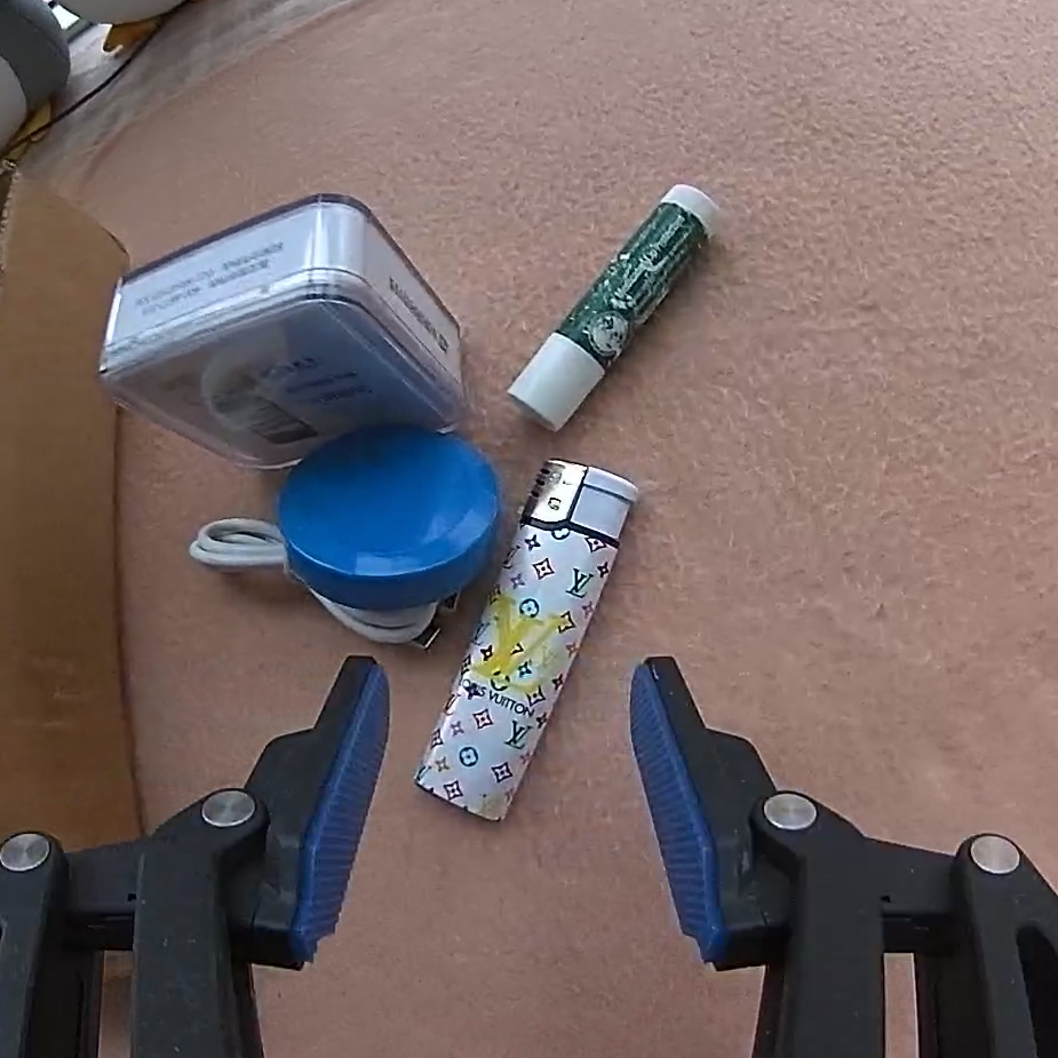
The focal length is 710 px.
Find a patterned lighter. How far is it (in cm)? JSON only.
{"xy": [532, 649], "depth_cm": 14.9}
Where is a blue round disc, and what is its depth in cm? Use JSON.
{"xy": [388, 517], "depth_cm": 15.0}
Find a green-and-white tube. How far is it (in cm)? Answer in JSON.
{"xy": [623, 300], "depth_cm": 15.9}
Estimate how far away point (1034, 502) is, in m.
0.131
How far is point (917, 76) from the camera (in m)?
0.165
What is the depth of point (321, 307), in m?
0.123
